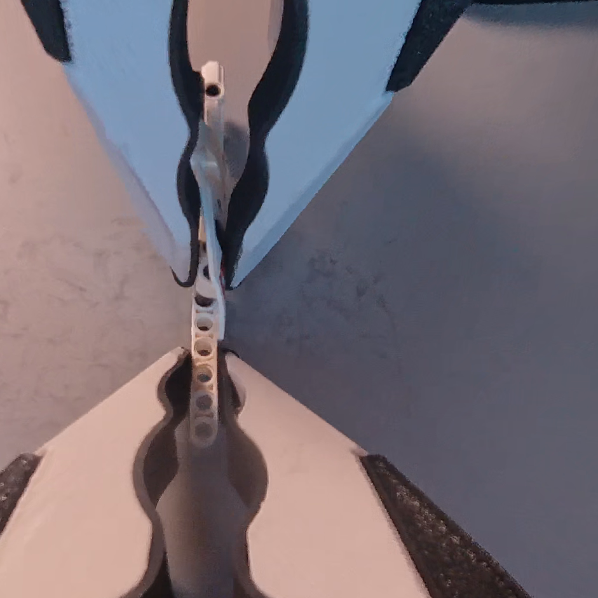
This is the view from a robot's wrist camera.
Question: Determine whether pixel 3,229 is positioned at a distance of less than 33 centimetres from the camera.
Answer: yep

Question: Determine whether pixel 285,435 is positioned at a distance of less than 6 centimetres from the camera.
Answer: nope

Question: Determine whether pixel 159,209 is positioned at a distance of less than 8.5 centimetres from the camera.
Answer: nope

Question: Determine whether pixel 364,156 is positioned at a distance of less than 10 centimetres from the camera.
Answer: nope

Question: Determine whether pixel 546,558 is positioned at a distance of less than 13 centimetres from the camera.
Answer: nope

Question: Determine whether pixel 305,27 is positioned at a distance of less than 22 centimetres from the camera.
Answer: yep

